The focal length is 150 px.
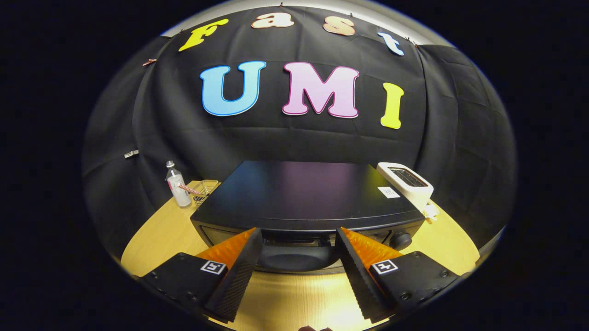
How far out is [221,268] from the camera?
0.202ft

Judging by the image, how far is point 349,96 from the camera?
1.969 feet

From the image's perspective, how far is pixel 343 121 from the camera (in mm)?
651

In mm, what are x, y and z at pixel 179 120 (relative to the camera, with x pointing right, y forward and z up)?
(-590, 525, 292)

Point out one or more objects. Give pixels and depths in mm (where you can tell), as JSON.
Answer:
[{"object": "big black metal toaster oven", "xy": [303, 195], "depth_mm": 212}, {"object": "yellow wooden tabletop", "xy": [156, 234]}, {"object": "white pop-up toaster", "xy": [407, 184], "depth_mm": 316}, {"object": "clear plastic bottle", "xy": [174, 183]}]

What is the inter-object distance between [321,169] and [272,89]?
51.0cm

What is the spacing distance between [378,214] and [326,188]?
9.3 cm

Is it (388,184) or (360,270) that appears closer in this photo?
(360,270)

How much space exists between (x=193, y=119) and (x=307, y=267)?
782 mm

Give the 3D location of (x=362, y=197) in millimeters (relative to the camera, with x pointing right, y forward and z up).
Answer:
(95, 209, -44)

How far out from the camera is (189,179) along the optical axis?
0.673m

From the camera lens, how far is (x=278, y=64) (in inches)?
19.91

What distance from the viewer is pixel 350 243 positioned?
0.107 meters

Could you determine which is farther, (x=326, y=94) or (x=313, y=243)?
(x=326, y=94)

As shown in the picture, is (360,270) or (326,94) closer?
(360,270)

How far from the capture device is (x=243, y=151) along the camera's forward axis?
667mm

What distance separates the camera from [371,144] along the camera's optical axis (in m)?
0.711

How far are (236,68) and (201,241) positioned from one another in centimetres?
78.1
